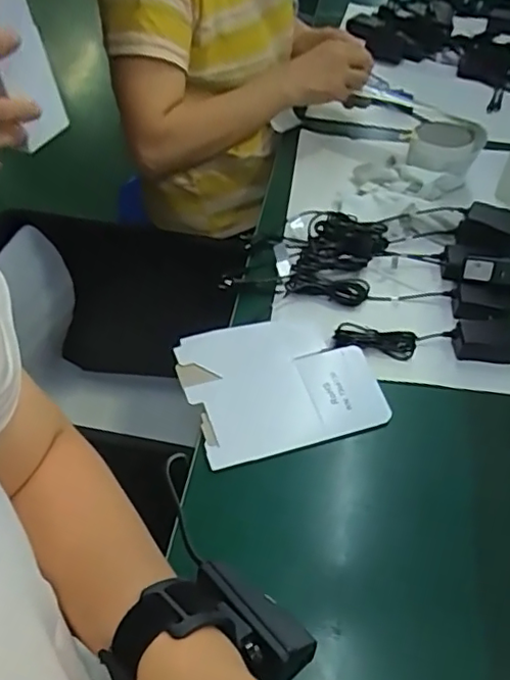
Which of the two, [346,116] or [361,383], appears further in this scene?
[346,116]

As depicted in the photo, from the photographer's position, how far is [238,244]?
0.989m

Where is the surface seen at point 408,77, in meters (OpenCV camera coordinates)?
(0.277, -0.458, 1.198)

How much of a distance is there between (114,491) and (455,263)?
541mm

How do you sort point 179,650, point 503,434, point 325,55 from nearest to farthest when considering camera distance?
1. point 179,650
2. point 503,434
3. point 325,55

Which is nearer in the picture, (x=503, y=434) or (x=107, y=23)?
(x=503, y=434)

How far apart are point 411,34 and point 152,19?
22.44 inches

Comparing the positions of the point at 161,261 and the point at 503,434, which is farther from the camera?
the point at 161,261

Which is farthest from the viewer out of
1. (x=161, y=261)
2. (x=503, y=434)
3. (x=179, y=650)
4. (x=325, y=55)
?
(x=161, y=261)

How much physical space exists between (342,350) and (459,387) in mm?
130

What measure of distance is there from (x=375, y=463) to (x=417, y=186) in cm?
43.0

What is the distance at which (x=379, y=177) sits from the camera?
35.77 inches

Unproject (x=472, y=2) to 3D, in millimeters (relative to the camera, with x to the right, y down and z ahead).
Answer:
(419, -629, 1304)

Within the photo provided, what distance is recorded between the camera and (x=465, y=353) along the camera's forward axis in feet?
2.180

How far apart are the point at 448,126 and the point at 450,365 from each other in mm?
397

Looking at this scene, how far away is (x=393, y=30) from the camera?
1212 millimetres

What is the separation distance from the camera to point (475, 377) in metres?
0.657

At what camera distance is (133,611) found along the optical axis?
0.258 metres

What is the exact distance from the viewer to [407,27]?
1.207 m

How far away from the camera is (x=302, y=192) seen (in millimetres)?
953

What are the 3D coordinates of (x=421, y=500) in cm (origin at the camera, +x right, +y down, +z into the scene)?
(17.0, 16.4, 59.7)

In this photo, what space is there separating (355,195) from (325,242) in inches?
4.95

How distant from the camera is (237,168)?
1042 mm
